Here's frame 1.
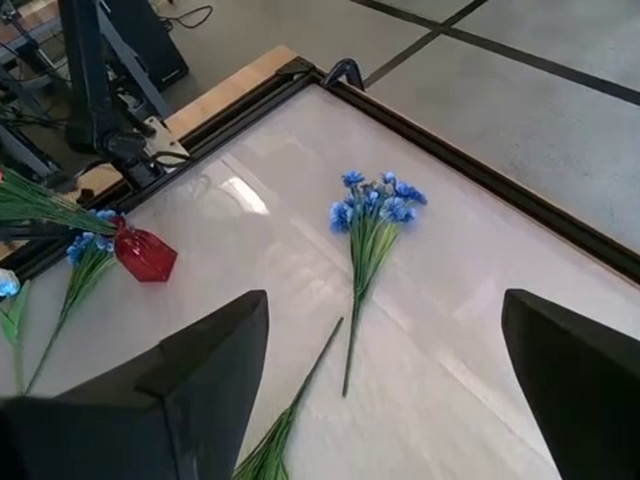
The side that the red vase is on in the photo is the left.
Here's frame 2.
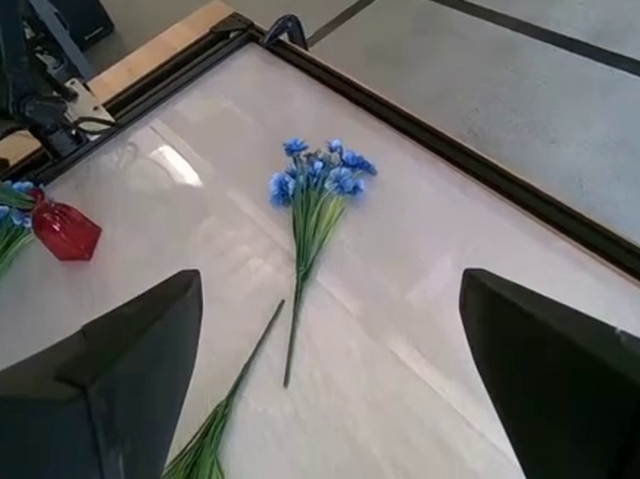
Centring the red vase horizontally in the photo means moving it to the right.
